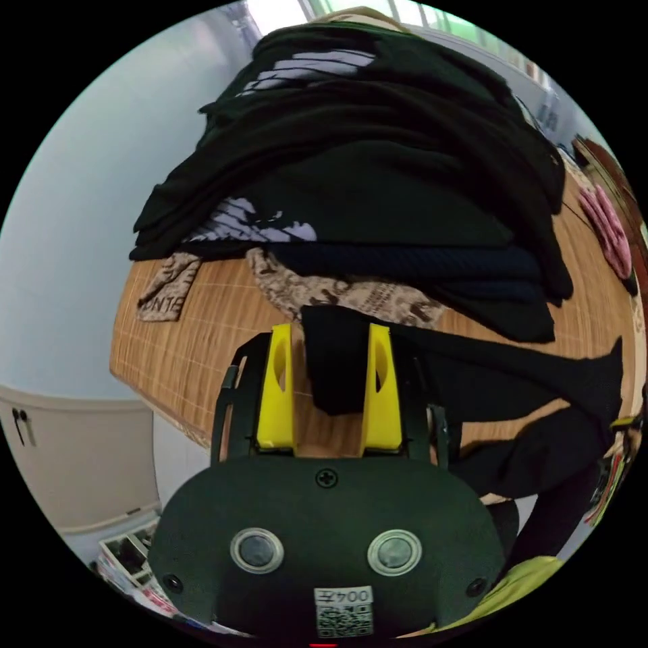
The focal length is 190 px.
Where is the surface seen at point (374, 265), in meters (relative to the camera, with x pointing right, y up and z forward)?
(0.057, 0.075, 0.211)

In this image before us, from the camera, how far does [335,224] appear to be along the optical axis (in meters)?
0.19

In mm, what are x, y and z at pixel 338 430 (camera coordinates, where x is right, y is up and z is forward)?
(15, -122, 212)

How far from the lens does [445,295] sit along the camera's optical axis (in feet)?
0.70

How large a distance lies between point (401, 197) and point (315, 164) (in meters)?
0.10

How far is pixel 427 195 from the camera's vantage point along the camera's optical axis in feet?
0.51

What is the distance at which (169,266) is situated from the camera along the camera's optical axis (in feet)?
0.96

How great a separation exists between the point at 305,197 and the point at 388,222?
9.4cm

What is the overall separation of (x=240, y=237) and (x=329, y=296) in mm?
166

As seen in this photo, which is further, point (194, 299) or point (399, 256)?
point (194, 299)

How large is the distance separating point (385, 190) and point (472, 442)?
1.042 feet

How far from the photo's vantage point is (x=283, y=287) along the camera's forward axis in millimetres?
252

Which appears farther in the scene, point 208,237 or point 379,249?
point 208,237

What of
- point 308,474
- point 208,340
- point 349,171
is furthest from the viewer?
point 208,340

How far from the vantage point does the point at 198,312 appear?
0.919ft

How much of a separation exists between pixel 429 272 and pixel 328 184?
147mm

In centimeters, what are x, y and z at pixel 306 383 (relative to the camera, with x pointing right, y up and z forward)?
(-2.5, -6.7, 23.0)

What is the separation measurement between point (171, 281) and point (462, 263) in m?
0.48

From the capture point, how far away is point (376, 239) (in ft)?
0.62

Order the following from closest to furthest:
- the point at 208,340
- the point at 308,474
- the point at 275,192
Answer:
the point at 308,474, the point at 275,192, the point at 208,340

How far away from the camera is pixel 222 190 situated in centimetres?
19.3

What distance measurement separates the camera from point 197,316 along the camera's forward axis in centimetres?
27.8
